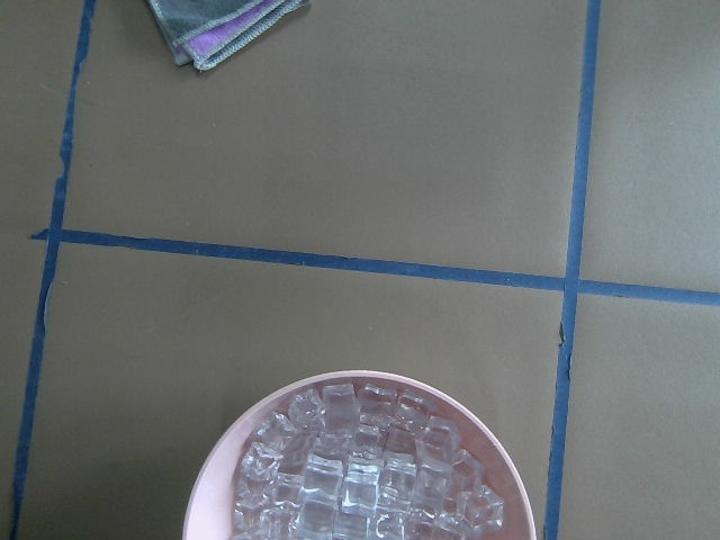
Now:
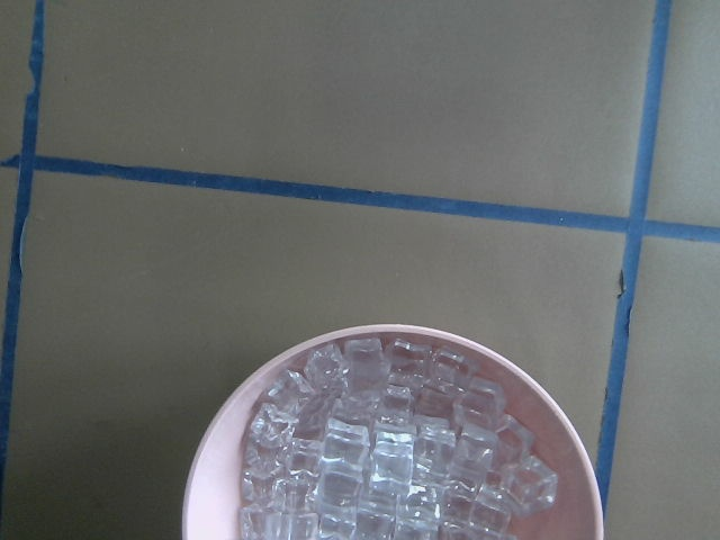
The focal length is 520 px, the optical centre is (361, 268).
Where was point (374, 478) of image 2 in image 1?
[345, 503]
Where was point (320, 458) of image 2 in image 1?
[300, 489]
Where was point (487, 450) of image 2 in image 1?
[444, 480]
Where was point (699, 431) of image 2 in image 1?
[636, 464]
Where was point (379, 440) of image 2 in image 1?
[350, 470]
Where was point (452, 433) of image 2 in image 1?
[414, 465]
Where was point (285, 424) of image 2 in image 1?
[271, 460]
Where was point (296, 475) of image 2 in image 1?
[280, 505]
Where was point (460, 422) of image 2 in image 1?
[421, 456]
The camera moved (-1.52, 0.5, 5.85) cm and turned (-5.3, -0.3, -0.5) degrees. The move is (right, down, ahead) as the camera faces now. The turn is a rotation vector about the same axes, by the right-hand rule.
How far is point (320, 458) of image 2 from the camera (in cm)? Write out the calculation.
Same point in image 1: (300, 489)
Lens distortion: small
With the camera's turn undone = (300, 489) rotated by (5.3, 0.3, 0.5) degrees = (303, 434)
Disparity in y = 434 − 458 = -24 px
Pixels from centre = 434 − 268 = 166 px
Depth = (focal length × move down − pixels from centre × move ahead) ÷ disparity = (520 × 0.5 − 166 × 5.85) ÷ (-24) = (260 − 971.1) ÷ (-24) = -711.1 ÷ (-24) = 29.6 cm
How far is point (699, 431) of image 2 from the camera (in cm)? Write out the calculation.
Same point in image 1: (636, 464)
Lens distortion: small
With the camera's turn undone = (636, 464) rotated by (5.3, 0.3, 0.5) degrees = (630, 414)
Disparity in x = 630 − 699 = -69 px
Pixels from centre = 630 − 361 = 269 px
Depth = (focal length × move right − pixels from centre × move ahead) ÷ disparity = (520 × (-1.52) − 269 × 5.85) ÷ (-69) = (-790.4 − 1573.65) ÷ (-69) = -2364.05 ÷ (-69) = 34.3 cm
